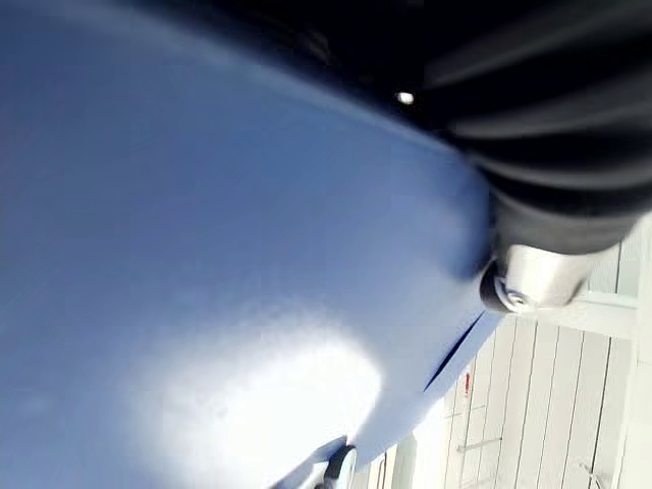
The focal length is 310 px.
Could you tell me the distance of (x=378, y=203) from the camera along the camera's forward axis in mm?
72

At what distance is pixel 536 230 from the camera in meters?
0.081

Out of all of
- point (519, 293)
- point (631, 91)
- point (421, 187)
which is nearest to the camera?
point (631, 91)

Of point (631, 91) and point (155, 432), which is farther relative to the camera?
point (155, 432)

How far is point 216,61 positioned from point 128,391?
76 millimetres

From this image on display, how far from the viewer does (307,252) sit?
68 mm

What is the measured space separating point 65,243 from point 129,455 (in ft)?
0.218

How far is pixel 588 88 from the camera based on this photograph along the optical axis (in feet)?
0.144

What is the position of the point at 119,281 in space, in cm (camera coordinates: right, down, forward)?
(-4.3, 0.6, 6.1)

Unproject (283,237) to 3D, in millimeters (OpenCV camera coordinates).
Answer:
(-10, -3, 62)

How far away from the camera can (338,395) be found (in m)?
0.134

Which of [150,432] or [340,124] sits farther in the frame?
[150,432]

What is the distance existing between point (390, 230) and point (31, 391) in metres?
0.085

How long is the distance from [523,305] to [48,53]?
13.1cm

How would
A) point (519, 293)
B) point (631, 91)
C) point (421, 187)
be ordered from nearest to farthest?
point (631, 91) → point (421, 187) → point (519, 293)

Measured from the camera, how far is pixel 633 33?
39 millimetres

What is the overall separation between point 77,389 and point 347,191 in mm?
74

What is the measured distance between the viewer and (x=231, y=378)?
9.3 cm

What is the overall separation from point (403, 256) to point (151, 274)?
6.3 centimetres

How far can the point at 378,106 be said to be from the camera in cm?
6.3

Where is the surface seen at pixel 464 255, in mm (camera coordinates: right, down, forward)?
(41, 1, 100)

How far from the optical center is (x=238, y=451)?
107mm
